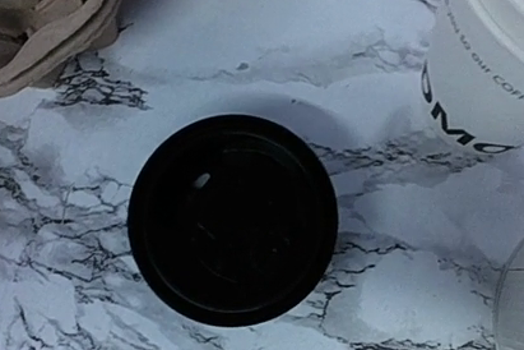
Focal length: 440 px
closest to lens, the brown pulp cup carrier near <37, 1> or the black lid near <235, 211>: black lid
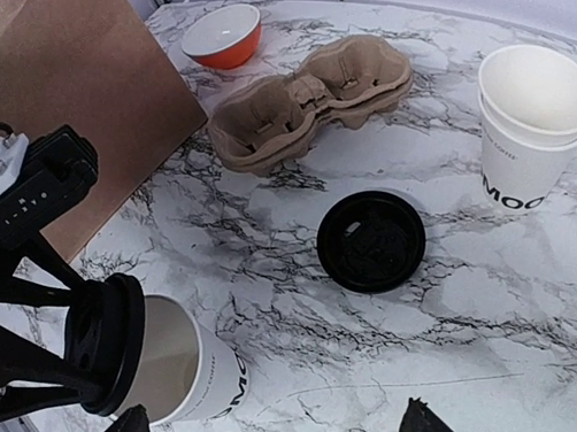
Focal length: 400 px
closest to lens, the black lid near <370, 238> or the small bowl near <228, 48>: black lid
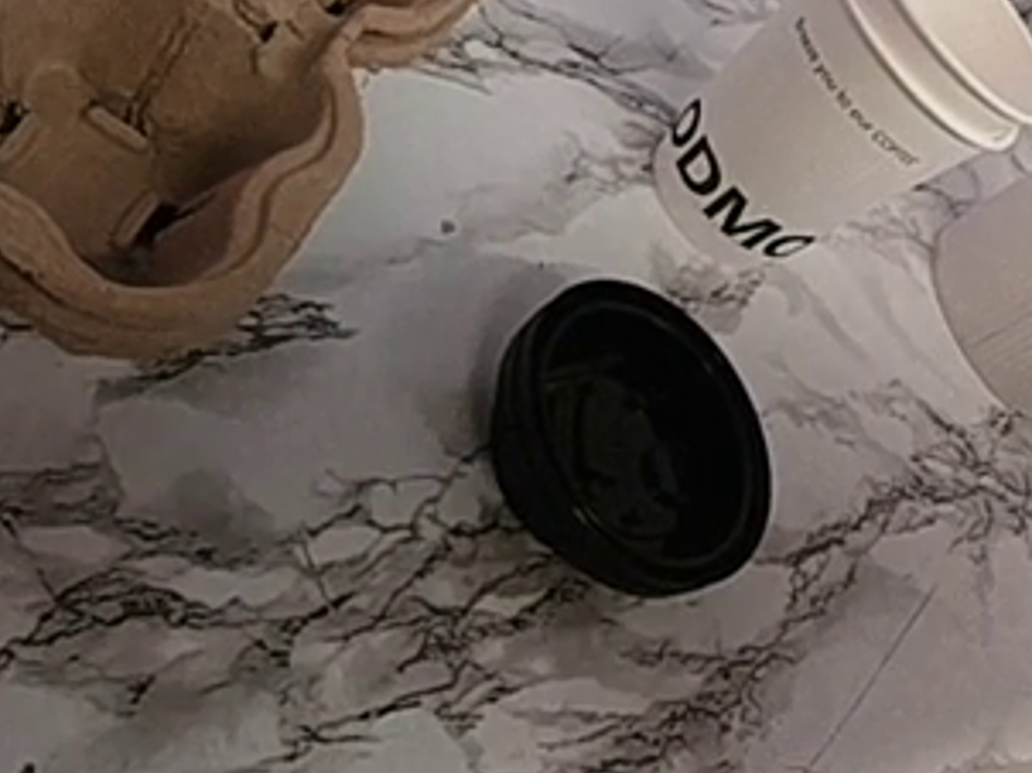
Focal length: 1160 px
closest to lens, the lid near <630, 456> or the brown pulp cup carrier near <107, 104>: brown pulp cup carrier
